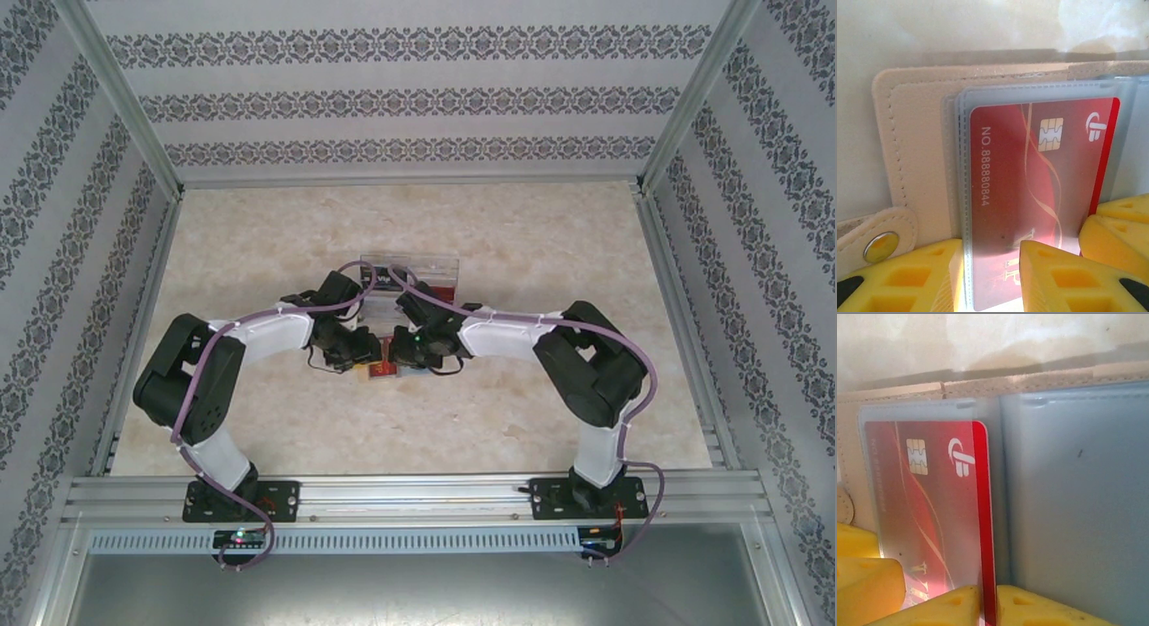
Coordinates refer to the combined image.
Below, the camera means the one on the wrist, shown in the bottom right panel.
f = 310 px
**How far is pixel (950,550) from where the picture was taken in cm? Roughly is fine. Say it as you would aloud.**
ten centimetres

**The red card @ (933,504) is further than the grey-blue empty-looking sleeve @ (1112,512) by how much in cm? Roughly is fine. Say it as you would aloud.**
three centimetres

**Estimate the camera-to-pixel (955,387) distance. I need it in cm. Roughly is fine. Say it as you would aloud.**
nine centimetres

